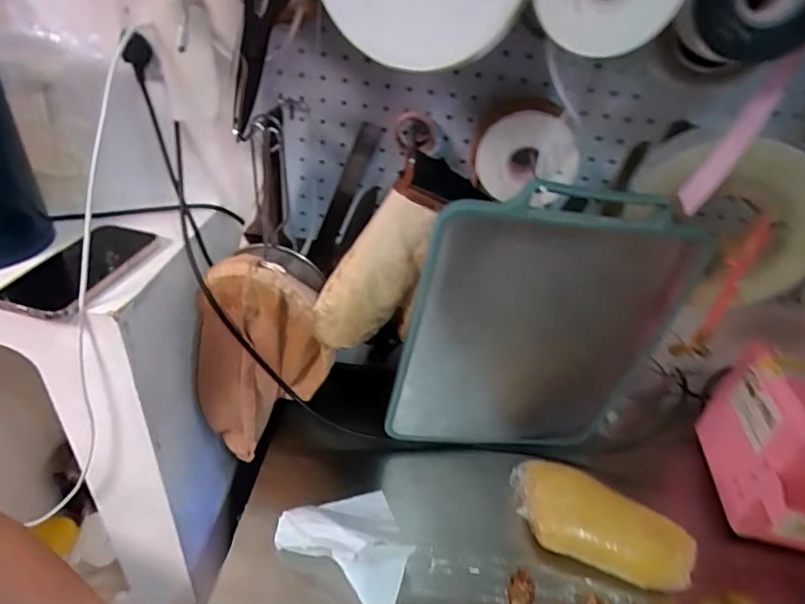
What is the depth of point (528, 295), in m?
0.567
